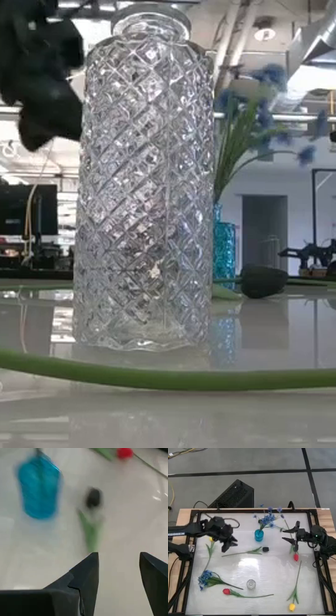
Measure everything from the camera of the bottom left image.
from the fingertips, is the dark bud at x=92, y=497 under 5 in away
nope
Which way, and how far, should the hand shift sideways to be centered on the vase at x=39, y=489?
4.2 in to the left
Estimate the camera's range to the vase at x=39, y=489.
approximately 8.8 in
